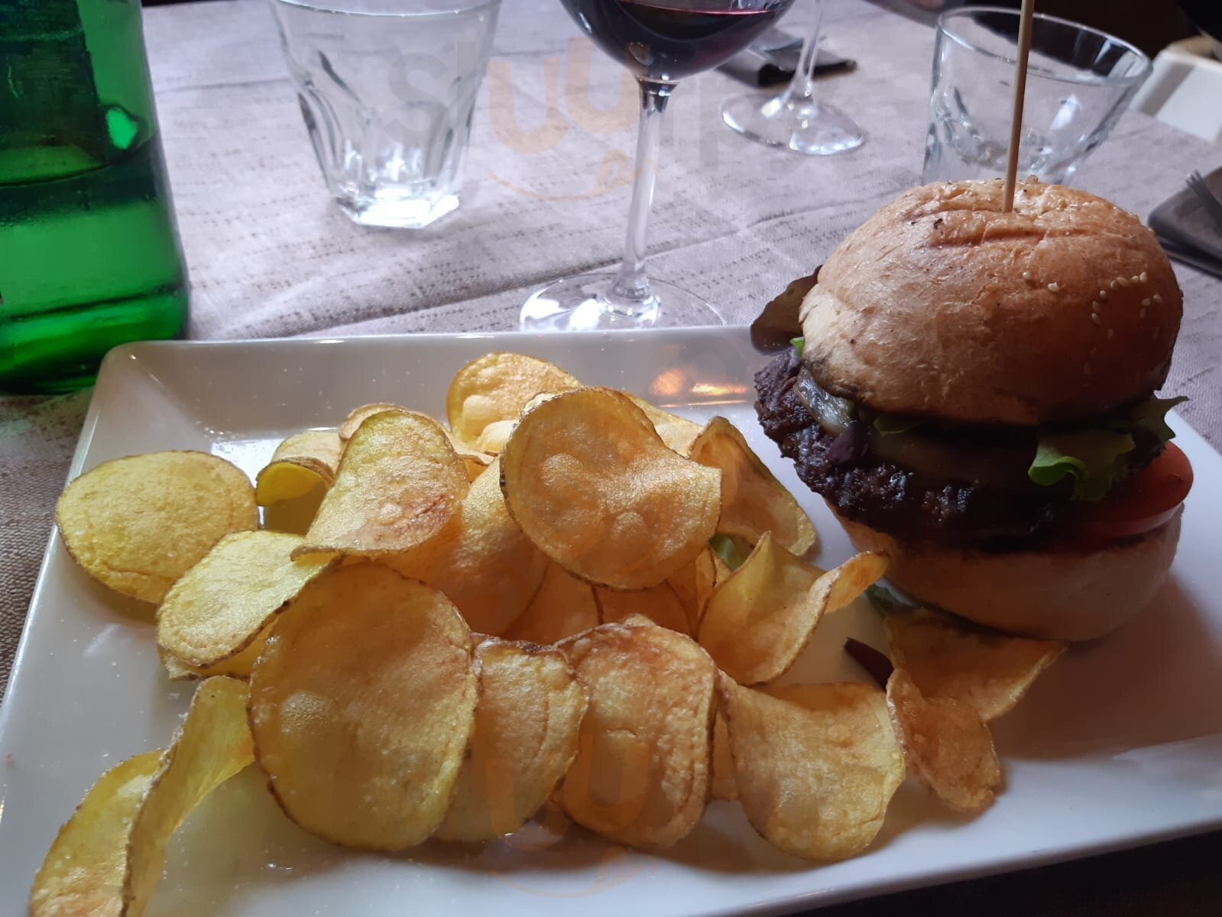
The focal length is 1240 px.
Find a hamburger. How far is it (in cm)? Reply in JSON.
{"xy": [993, 405], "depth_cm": 31.0}
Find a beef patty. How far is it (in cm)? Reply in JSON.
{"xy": [899, 484], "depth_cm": 32.3}
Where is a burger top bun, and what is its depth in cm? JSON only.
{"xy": [993, 306], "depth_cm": 30.6}
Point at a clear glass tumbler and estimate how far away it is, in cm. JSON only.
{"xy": [1051, 102], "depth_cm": 47.7}
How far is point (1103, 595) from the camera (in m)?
0.32
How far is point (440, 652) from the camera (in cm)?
26.6
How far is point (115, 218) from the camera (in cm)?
35.6
